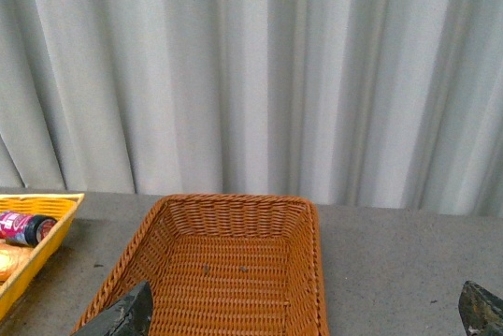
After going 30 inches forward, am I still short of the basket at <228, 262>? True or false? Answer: false
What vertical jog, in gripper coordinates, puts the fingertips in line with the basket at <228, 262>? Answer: 10.3 inches down
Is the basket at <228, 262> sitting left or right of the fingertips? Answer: left
